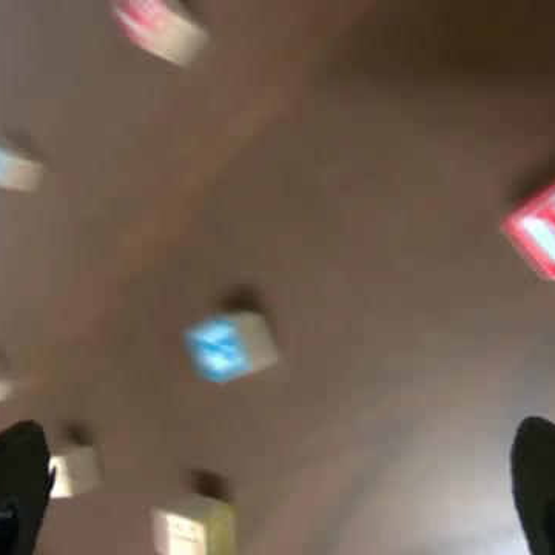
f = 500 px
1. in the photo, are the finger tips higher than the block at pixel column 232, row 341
No.
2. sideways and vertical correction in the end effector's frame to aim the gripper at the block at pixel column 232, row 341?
Shift 2.3 cm to the left and 7.6 cm down.
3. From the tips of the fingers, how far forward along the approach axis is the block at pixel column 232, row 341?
Estimated 16.4 cm.
